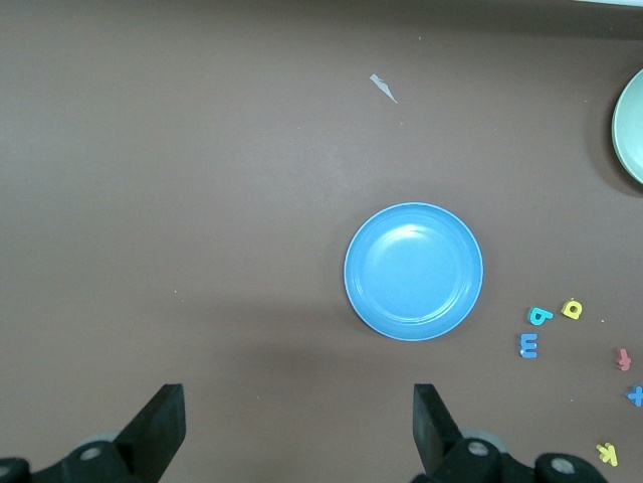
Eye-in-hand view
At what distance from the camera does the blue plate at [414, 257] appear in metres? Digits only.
0.563
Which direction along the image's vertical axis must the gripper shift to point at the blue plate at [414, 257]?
up
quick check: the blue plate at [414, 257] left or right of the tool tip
right
